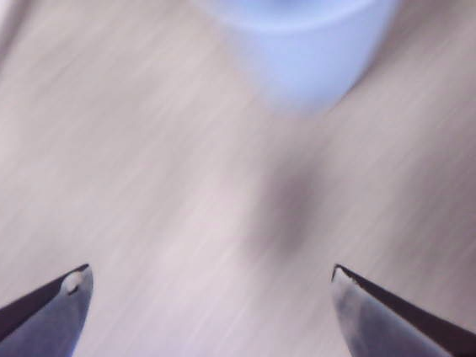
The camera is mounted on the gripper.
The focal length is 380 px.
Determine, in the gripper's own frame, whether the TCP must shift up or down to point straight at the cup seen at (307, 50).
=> up
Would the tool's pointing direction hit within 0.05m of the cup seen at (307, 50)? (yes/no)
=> no
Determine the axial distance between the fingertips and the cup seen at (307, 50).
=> ~2cm
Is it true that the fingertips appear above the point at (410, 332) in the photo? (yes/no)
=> yes
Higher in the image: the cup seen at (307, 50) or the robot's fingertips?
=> the cup seen at (307, 50)
